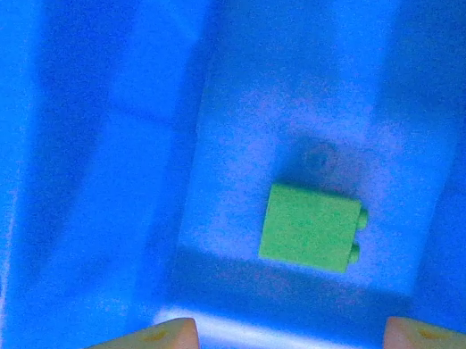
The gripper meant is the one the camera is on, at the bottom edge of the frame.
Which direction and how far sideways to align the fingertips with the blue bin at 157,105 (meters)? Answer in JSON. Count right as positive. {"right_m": -0.047}
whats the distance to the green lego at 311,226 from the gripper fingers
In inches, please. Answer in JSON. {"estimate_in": 2.4}
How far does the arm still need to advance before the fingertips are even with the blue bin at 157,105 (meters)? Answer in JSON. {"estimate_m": 0.057}
